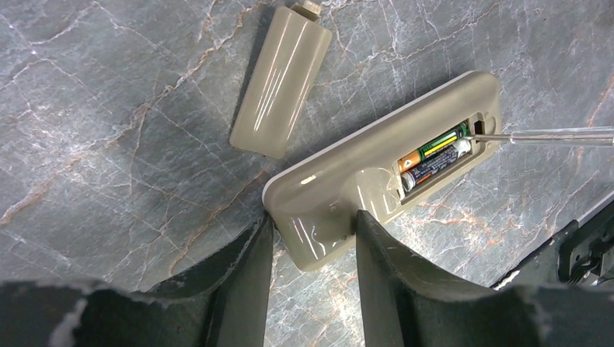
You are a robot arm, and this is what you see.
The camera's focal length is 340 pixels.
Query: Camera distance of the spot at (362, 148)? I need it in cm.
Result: 14.3 cm
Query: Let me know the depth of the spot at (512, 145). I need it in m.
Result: 0.214 m
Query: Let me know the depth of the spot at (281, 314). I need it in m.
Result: 0.173 m
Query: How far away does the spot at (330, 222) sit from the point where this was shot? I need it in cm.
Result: 14.4 cm
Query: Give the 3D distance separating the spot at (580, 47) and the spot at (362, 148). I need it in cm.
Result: 18.8 cm
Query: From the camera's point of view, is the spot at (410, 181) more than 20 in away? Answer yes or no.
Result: No
